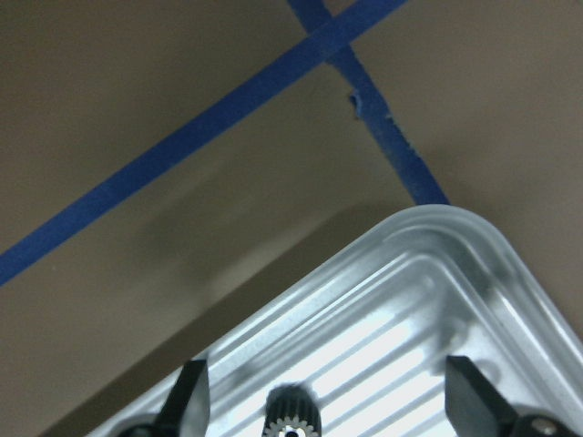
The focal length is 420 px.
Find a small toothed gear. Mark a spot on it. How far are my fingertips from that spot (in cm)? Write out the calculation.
Where the fingertips would meet: pixel (324, 371), depth ≈ 16.0 cm
Small toothed gear: pixel (292, 414), depth ≈ 15.0 cm
Ahead = object depth - fingertip depth = 15.0 - 16.0 = -1.0 cm
Right of the fingertips ≈ -1.2 cm
Down from the fingertips ≈ 1.2 cm
Total distance = √(ahead² + right² + down²) = √((-1.0)² + (-1.2)² + 1.2²) = 2.0 cm
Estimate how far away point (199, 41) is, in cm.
14.8
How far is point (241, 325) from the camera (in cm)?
15.5
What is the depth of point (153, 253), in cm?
15.7
